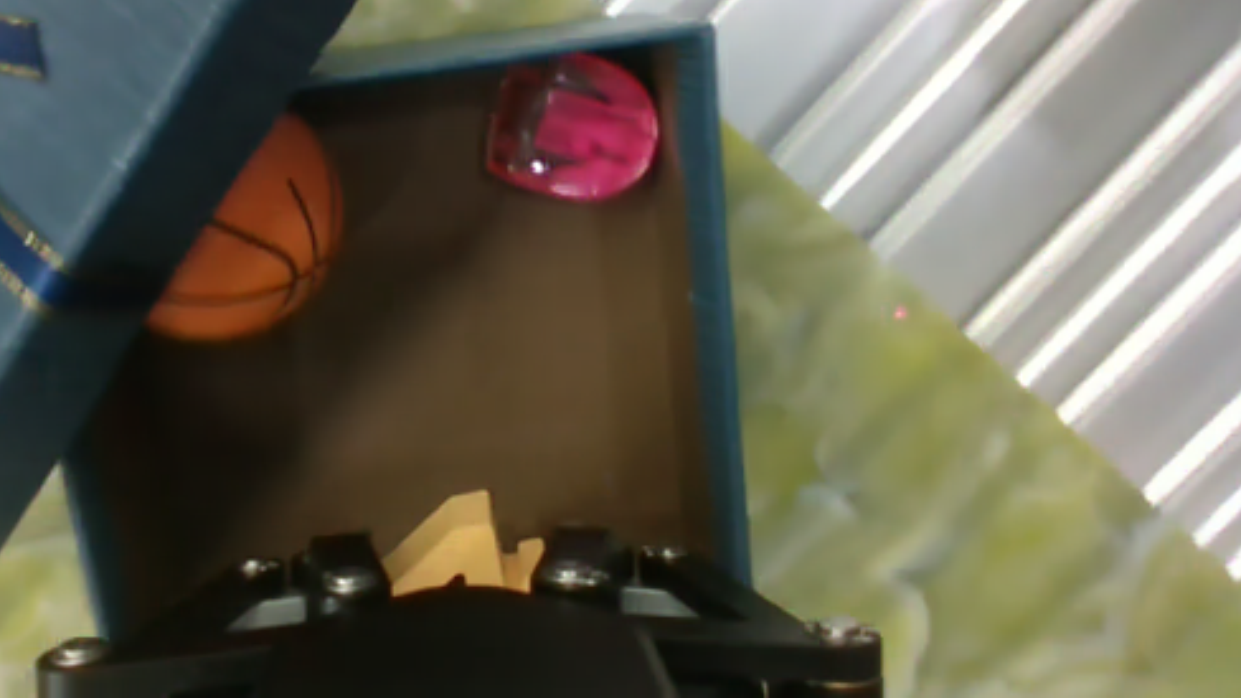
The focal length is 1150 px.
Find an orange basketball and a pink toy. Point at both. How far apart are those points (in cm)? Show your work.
Orange basketball: pixel (252, 275), depth ≈ 24.9 cm
Pink toy: pixel (572, 140), depth ≈ 28.8 cm
Difference in the image plane ≈ 7.9 cm
Depth difference = 28.8 − 24.9 = 3.9 cm
Total distance = √(difference in the image plane² + depth difference²) = √(7.9² + 3.9²) = 8.8 cm
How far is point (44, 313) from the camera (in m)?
0.206
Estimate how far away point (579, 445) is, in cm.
32.5
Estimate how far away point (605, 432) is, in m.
0.324
